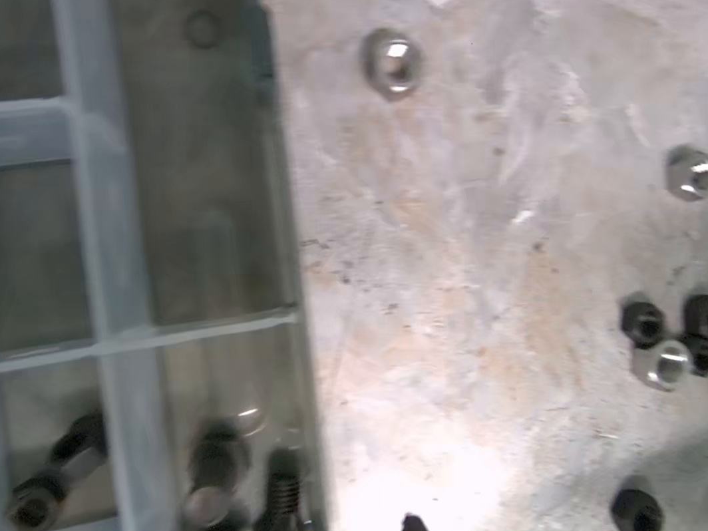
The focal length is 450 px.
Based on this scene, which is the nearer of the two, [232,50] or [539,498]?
[232,50]

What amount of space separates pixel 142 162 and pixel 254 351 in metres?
0.091

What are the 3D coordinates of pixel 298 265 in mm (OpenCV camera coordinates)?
(-26, 0, 206)

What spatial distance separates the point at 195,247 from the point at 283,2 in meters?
0.113

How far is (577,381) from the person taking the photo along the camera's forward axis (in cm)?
23.1

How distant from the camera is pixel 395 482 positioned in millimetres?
213

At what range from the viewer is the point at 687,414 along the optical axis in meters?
0.242

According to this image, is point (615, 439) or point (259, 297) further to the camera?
point (615, 439)

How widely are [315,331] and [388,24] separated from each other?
0.141 metres

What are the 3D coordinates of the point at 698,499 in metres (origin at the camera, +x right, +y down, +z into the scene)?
(0.186, 0.118, 0.241)

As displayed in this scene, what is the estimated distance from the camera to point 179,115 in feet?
0.650

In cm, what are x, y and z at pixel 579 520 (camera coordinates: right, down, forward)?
(11.6, 12.3, 22.9)

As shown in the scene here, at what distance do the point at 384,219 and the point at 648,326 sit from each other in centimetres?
14.8

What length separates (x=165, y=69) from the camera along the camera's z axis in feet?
0.647

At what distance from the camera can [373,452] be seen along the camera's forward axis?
0.211 m

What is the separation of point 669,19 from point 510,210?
0.134 m

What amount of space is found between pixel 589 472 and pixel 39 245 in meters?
0.278

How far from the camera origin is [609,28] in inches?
9.42

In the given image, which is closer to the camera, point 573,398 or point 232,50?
point 232,50

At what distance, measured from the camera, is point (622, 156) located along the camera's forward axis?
9.40 inches

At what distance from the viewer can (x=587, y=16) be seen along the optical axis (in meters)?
0.237
